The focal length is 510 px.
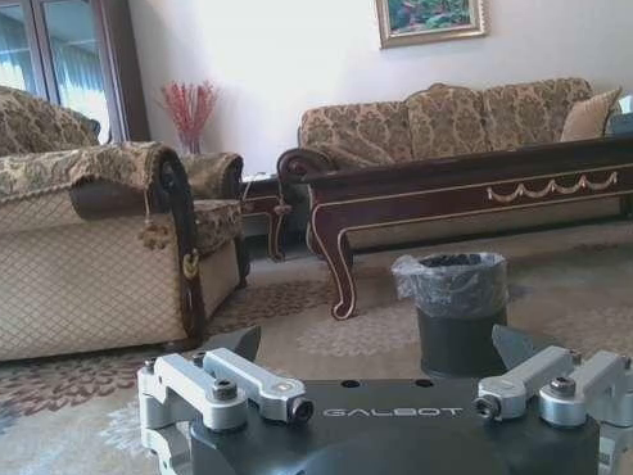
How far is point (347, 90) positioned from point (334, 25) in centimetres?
48.4

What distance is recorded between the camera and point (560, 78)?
3393 mm

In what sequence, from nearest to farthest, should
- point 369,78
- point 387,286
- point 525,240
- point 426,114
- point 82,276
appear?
point 82,276
point 387,286
point 525,240
point 426,114
point 369,78

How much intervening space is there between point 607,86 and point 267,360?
345.4 cm

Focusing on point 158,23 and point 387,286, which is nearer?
point 387,286

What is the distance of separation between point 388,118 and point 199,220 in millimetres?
2033

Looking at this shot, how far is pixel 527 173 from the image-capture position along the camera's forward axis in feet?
5.477

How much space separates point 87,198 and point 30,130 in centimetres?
68.4

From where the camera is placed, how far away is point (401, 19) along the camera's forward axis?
363.0cm

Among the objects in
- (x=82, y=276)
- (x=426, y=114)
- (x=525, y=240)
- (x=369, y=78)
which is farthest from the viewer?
(x=369, y=78)

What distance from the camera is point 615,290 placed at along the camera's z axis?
5.337 feet

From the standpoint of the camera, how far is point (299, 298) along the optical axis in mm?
2152

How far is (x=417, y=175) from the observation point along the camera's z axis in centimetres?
168.0

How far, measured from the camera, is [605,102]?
9.586ft

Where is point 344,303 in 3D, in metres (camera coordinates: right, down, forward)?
(0.099, 0.227, 1.753)

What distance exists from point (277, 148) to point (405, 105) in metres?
0.996

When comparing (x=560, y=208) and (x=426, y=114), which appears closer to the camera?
(x=560, y=208)

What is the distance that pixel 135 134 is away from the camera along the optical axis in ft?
11.723

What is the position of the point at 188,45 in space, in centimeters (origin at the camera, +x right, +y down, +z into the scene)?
(-94.4, -142.0, 374.4)

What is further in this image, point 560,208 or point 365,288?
point 560,208

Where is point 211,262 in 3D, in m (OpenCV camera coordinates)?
(-0.398, 0.094, 1.963)

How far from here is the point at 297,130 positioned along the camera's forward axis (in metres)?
3.794

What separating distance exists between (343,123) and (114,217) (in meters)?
2.156
